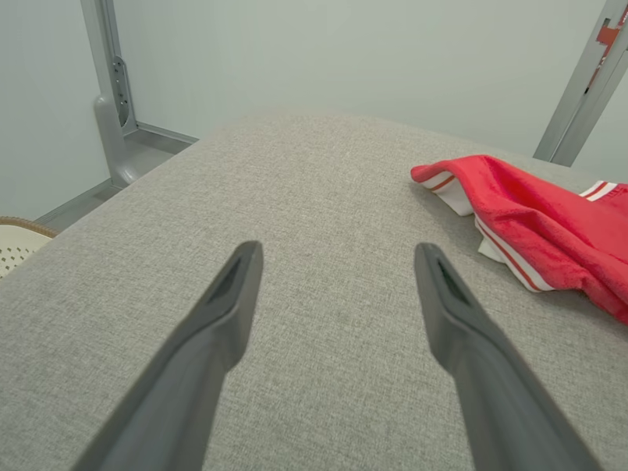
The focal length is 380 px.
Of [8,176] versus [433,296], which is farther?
[8,176]

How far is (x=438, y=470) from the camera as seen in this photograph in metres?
0.17

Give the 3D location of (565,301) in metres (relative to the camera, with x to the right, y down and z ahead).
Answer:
(0.162, 0.042, 0.238)

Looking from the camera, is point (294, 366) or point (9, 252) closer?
point (294, 366)

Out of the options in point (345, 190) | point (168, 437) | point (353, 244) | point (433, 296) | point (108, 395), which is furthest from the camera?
point (345, 190)

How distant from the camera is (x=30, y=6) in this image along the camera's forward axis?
0.55m

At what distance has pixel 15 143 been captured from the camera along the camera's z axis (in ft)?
1.95

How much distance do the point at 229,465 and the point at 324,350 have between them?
0.226 feet

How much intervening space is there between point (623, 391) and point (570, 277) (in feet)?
0.22

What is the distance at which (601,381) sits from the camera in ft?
0.65

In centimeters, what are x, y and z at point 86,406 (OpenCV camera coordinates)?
(-10.7, 8.1, 18.0)

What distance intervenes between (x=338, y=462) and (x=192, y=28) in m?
0.91

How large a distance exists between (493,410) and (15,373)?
22.2 centimetres

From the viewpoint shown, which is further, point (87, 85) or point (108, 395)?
point (87, 85)

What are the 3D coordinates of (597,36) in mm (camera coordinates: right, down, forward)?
(457, -321, 582)

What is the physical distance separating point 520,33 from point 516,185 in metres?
0.51

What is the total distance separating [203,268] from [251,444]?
11.0cm

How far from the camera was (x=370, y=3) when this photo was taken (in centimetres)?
67.9

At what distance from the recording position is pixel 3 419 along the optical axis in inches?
6.89

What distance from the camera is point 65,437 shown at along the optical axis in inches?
6.70

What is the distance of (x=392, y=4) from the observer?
66.6 centimetres

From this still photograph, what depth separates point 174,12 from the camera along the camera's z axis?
2.703 feet

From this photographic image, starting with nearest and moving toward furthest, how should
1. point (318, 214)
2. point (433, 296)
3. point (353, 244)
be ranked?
point (433, 296) < point (353, 244) < point (318, 214)
